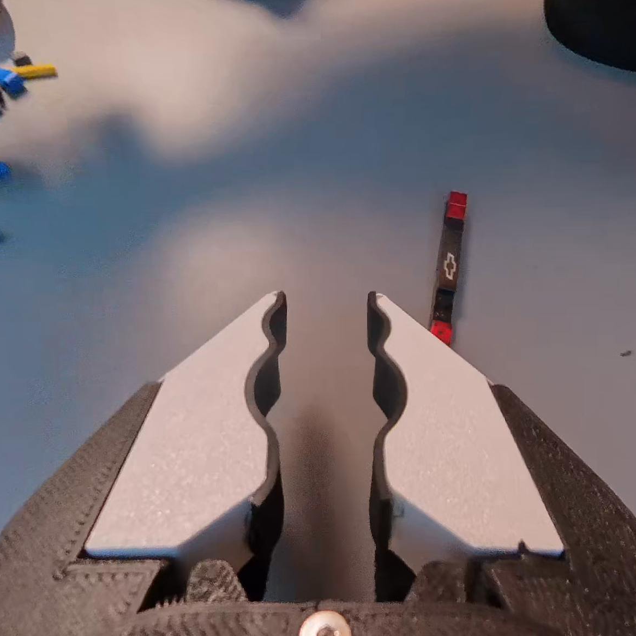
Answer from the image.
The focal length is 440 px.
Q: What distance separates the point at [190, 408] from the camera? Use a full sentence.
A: Relative to the camera, the point at [190, 408] sits at a depth of 0.088 m.
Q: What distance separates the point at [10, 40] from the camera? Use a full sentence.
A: Relative to the camera, the point at [10, 40] sits at a depth of 0.197 m.
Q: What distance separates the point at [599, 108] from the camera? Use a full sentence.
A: Relative to the camera, the point at [599, 108] sits at a depth of 0.258 m.
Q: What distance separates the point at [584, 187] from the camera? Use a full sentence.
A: Relative to the camera, the point at [584, 187] sits at a depth of 0.228 m.
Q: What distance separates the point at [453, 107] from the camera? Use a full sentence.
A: Relative to the camera, the point at [453, 107] sits at a depth of 0.255 m.
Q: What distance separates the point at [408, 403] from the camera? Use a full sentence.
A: Relative to the camera, the point at [408, 403] sits at a depth of 0.088 m.
